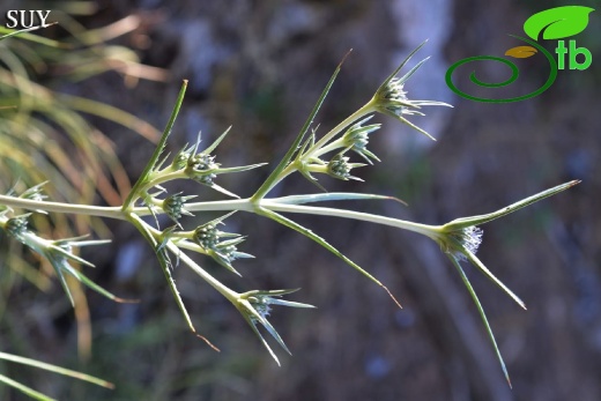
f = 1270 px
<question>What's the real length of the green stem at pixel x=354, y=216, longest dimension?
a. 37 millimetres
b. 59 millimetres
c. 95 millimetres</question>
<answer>a.</answer>
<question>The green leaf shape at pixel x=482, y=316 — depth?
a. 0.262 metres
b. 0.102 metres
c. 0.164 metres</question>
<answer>a.</answer>
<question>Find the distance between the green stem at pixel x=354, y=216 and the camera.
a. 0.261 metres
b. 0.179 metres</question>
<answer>a.</answer>
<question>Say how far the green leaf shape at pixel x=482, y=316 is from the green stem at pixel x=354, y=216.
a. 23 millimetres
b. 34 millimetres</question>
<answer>b.</answer>
